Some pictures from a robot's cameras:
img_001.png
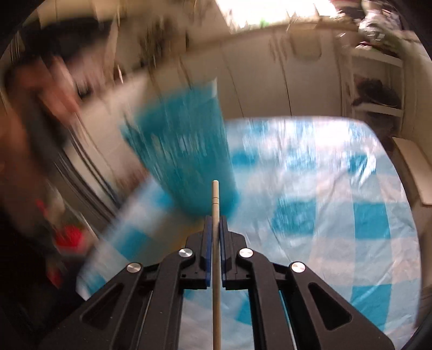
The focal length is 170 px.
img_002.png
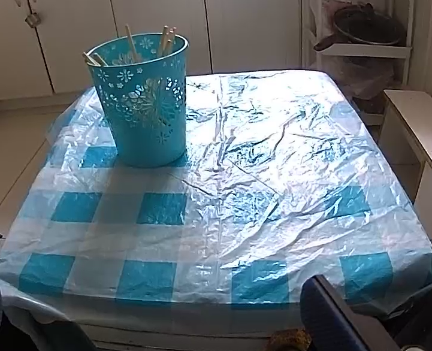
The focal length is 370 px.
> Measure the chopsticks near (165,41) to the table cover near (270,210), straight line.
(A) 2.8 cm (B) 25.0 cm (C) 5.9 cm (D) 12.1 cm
B
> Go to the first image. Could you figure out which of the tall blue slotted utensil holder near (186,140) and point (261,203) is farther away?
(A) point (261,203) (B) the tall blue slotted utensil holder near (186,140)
A
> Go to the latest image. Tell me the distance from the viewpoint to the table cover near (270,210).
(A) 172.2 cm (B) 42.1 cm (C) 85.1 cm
B
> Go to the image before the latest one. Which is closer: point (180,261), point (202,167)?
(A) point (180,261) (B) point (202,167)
A
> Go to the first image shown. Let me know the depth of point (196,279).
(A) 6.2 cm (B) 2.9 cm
A
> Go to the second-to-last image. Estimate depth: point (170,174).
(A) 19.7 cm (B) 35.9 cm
A
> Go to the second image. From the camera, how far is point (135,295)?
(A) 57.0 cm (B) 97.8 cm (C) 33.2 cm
C
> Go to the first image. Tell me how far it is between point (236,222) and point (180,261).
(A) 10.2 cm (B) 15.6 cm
B
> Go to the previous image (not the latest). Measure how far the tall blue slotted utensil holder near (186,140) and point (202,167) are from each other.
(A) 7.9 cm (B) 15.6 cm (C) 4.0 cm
C
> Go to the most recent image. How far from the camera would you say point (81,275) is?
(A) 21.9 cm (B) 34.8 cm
B
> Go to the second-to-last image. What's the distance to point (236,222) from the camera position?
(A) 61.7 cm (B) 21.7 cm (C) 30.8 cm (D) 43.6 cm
B
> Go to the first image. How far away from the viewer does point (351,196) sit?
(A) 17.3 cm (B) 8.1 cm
A
